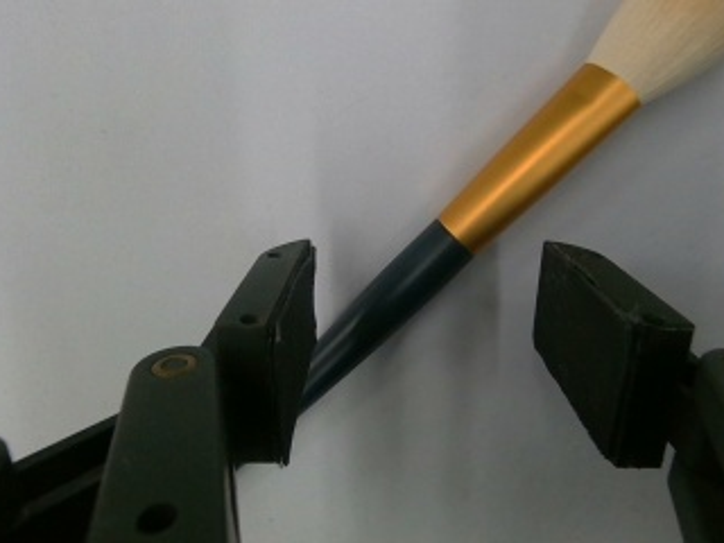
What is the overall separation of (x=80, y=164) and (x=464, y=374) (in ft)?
0.376

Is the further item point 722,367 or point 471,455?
point 471,455

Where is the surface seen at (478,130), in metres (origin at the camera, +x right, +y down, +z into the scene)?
(0.027, -0.033, 0.114)

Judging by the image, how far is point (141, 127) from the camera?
125 millimetres

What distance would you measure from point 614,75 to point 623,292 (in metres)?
0.051

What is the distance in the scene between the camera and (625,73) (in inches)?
3.89

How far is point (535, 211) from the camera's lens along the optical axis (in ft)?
0.380

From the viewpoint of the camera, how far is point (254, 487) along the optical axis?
143 mm

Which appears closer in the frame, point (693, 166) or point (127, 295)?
point (693, 166)

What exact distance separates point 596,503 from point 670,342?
0.084m

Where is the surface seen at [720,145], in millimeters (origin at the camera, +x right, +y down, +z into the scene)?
(81, -28, 107)

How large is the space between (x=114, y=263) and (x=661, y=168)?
14.0 cm

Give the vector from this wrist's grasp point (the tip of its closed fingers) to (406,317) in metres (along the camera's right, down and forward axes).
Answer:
(-0.003, 0.005, 0.006)

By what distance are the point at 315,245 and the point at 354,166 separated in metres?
0.022

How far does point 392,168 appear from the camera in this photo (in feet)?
0.389

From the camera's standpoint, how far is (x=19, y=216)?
135 mm

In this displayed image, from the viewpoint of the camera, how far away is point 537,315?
99 mm

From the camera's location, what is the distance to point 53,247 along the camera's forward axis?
13.6 cm

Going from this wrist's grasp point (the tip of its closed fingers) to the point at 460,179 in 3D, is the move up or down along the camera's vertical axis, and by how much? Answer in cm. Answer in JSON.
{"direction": "up", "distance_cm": 2.8}

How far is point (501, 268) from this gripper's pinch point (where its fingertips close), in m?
0.023

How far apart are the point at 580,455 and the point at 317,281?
8.3 cm

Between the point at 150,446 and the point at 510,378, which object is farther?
the point at 510,378

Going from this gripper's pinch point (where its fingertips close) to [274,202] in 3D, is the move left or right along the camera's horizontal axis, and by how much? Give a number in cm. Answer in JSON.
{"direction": "left", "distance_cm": 3.6}

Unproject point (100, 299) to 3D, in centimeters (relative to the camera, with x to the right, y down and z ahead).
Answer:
(-7.2, 0.8, 13.7)

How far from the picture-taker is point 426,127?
4.55 inches

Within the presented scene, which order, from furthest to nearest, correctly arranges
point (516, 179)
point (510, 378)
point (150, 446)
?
point (510, 378)
point (516, 179)
point (150, 446)

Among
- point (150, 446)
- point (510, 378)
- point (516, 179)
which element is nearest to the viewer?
point (150, 446)
